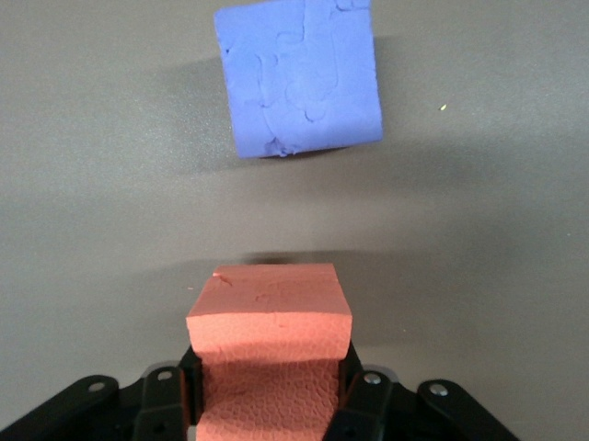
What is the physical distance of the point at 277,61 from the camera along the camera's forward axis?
0.141 meters

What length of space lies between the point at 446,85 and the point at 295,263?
13.3 cm

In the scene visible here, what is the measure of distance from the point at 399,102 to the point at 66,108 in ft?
0.615

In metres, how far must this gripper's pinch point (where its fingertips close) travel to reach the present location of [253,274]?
0.042

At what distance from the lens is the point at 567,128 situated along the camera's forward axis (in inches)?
7.93

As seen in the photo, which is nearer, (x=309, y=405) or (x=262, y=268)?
(x=309, y=405)

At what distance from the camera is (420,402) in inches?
4.23

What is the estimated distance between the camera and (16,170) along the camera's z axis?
206mm

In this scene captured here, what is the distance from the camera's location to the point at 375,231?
0.699 feet

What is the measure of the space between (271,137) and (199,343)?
0.087 metres

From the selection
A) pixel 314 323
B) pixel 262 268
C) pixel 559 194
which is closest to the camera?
pixel 314 323

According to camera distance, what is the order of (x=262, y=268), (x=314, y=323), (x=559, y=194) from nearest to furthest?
(x=314, y=323), (x=262, y=268), (x=559, y=194)

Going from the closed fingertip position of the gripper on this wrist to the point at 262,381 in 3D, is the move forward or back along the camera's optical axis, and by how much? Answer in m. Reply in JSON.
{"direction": "back", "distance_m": 0.022}

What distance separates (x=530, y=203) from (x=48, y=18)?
0.951 ft

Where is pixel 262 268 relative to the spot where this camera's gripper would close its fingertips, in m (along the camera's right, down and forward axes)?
(-0.008, -0.039, 0.023)

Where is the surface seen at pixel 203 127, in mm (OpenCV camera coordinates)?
(-53, -55, 202)

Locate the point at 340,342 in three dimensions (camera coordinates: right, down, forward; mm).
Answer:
(17, 46, 138)

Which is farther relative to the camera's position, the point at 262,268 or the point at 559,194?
the point at 559,194

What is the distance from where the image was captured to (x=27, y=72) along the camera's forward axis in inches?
7.70

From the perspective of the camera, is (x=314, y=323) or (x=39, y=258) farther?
(x=39, y=258)

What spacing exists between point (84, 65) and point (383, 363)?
250 mm

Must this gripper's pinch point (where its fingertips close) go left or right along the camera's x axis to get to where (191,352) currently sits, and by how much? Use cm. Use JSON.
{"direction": "left", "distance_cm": 2.9}

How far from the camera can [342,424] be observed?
0.086m

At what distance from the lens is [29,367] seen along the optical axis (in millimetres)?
230

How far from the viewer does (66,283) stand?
219 millimetres

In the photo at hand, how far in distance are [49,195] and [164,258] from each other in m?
0.076

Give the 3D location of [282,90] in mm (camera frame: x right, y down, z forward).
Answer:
(-6, -54, 143)
